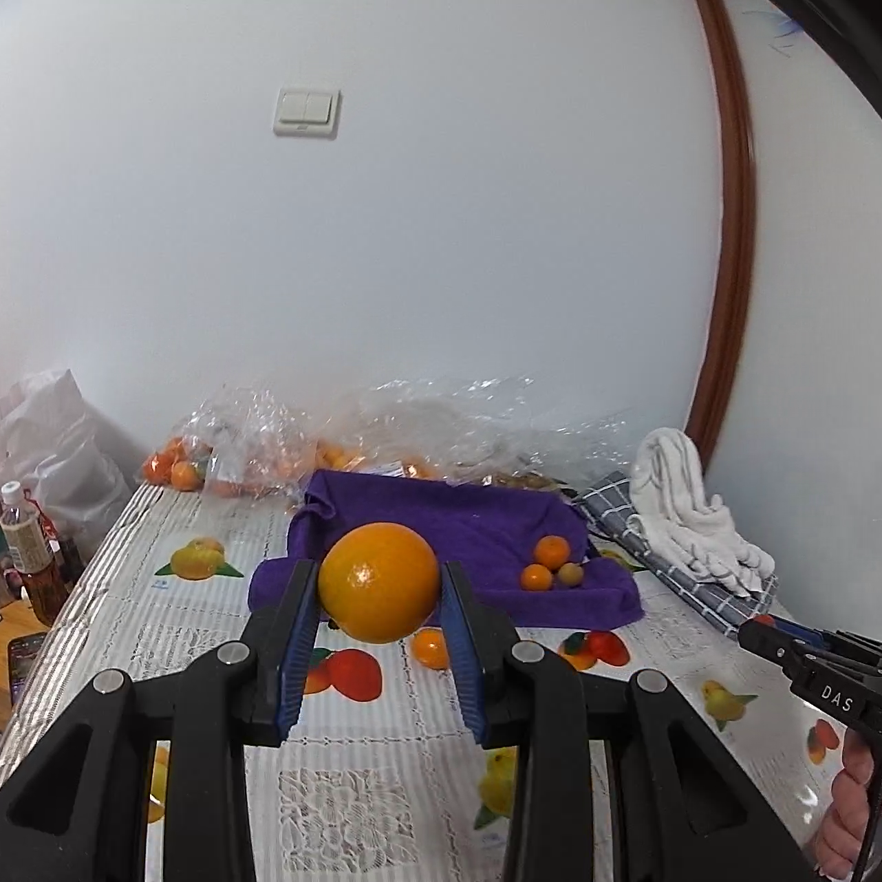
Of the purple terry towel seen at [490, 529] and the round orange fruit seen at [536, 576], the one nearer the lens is the round orange fruit.
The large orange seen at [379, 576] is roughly 3cm across.
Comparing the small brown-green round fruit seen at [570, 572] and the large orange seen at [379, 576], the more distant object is the small brown-green round fruit.
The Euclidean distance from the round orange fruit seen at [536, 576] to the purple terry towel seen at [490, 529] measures 12cm.
